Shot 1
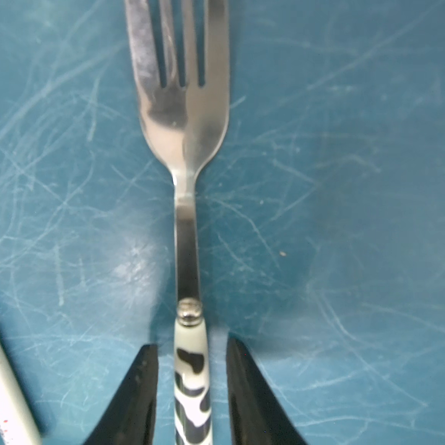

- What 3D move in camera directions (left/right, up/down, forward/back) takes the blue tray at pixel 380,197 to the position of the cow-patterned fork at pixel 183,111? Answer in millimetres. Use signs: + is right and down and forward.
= (-59, -23, -4)
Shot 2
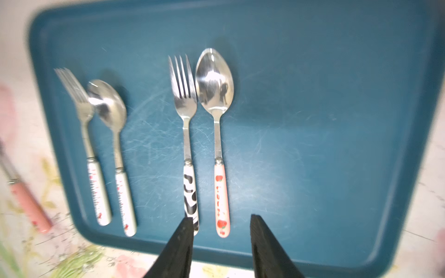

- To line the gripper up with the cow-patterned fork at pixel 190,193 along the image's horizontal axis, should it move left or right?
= left
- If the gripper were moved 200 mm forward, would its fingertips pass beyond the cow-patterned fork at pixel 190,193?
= yes
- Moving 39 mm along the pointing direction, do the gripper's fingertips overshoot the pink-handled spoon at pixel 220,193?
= no
